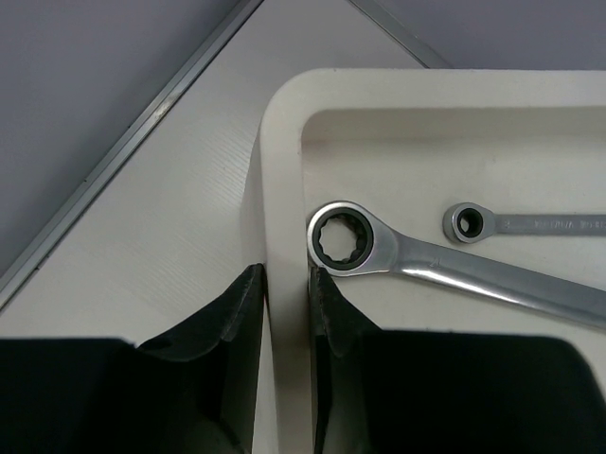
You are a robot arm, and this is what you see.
- From fingertips to the smaller wrench at (473, 224), what's the distance? Tell me briefly.
- 3.5 inches away.
- In this picture, how far from the camera is the tray at (285, 113)? Answer in a sentence.
- The camera is 5.1 inches from the tray at (285, 113).
- The larger wrench at (398, 253) sits on which side of the fingers, left or right? Answer in a sentence.
- The answer is right.
- How far is the larger wrench at (398, 253) beyond where the jaws currently end, along the gripper axis? Tell me briefly.
- 0.4 inches forward.
